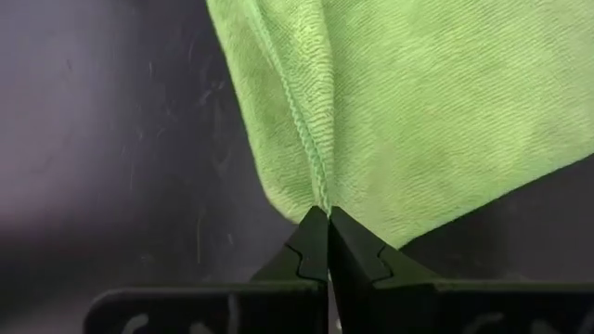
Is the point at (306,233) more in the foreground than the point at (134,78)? Yes
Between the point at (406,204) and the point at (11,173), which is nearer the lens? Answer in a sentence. Between the point at (11,173) and the point at (406,204), the one more in the foreground is the point at (406,204).
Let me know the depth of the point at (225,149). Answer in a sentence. Looking through the camera, the point at (225,149) is about 17.9 cm away.
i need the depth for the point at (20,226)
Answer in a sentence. The camera is separated from the point at (20,226) by 20.1 cm.
